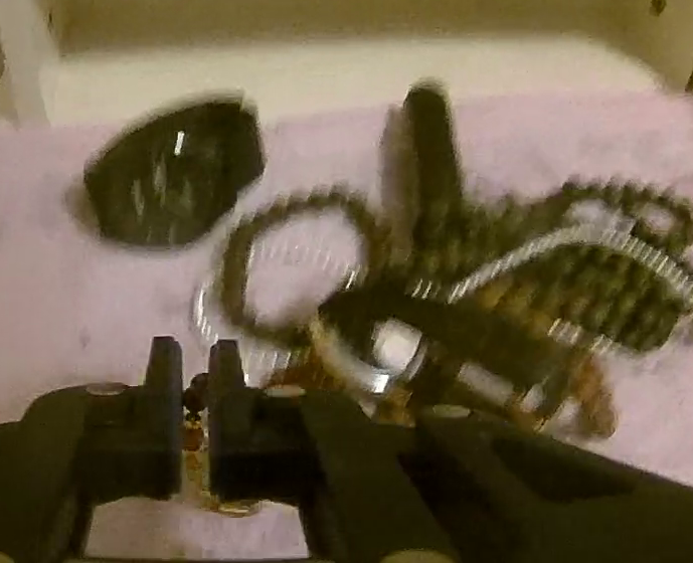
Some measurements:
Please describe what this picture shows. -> A black gripper is positioned over a blurry pile of dark, silvery and brownish accessories on a pinkish cloth, with a glossy dark object lying apart at the upper left.
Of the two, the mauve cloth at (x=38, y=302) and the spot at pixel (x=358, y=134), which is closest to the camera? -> The mauve cloth at (x=38, y=302)
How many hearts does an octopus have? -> Three hearts
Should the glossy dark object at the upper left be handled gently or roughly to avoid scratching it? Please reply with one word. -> Gently
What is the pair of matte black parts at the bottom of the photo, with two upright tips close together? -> A gripper's jaws
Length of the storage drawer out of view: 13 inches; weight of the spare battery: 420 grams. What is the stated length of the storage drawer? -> The storage drawer is stated to be 13 inches long.
